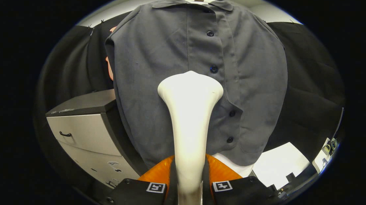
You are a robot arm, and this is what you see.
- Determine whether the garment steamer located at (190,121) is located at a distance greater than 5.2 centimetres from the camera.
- yes
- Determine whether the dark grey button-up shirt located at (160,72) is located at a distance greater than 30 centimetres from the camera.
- no
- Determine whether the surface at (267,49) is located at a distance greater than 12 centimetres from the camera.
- yes
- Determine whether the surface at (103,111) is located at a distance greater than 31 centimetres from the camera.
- no
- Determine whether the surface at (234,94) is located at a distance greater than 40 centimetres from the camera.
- no
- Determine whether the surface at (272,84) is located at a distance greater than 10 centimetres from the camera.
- yes
